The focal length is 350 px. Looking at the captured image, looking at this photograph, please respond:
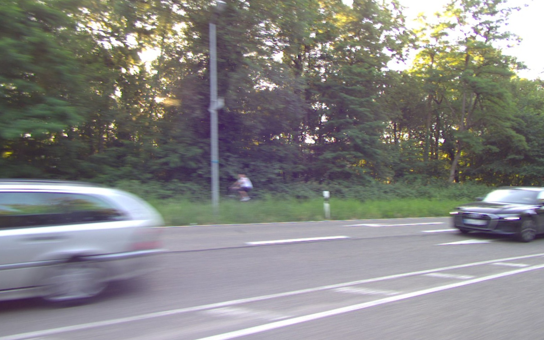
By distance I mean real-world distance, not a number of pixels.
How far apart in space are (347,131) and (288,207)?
1173 centimetres

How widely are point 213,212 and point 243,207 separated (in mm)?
1123

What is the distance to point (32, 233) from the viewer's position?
3.73m

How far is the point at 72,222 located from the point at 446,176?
35.2 metres

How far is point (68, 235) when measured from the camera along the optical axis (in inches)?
153

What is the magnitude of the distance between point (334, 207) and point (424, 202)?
5586mm

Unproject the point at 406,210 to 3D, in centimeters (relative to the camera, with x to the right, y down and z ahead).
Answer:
(616, 179, 1656)

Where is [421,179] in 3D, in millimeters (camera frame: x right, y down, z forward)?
(12755, 790, 31123)

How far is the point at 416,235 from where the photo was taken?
32.0 ft

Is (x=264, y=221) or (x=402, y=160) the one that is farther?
(x=402, y=160)

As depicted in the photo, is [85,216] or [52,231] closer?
[52,231]

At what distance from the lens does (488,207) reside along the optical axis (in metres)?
10.5

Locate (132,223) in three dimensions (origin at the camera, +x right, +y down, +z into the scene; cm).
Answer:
(-176, 65, 433)

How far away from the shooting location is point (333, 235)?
364 inches

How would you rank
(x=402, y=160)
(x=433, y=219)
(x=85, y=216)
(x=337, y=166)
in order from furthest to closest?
(x=402, y=160)
(x=337, y=166)
(x=433, y=219)
(x=85, y=216)

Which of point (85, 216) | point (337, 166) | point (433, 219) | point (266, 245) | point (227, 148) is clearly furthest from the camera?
point (337, 166)

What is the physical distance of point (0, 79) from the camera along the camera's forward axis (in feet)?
42.5

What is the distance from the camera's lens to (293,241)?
26.9 ft

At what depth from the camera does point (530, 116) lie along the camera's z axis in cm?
3301

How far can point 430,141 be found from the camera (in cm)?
4159

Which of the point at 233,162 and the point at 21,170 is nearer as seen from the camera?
the point at 21,170

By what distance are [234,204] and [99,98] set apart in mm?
13811

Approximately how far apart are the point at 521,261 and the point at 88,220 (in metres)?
7.53
